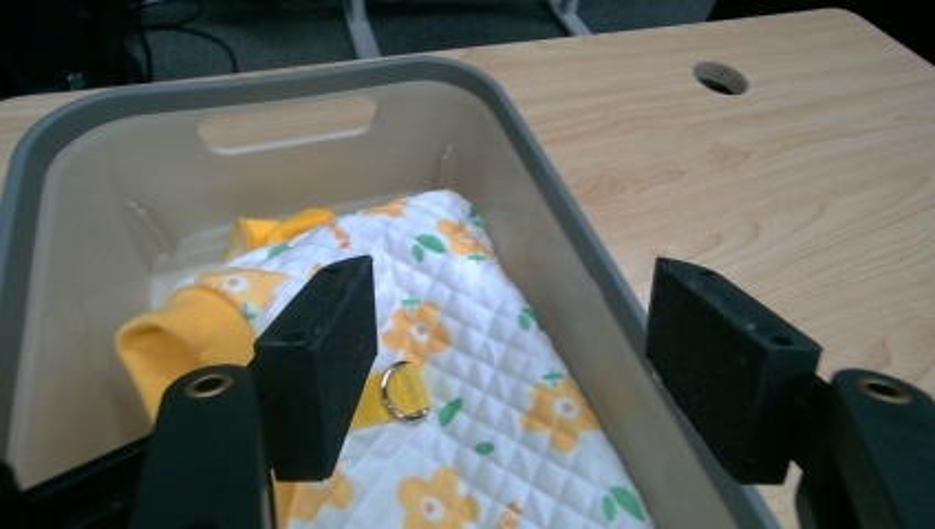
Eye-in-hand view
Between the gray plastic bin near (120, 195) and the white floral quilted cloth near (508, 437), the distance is 0.209 m.
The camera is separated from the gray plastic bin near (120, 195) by 0.223 m.
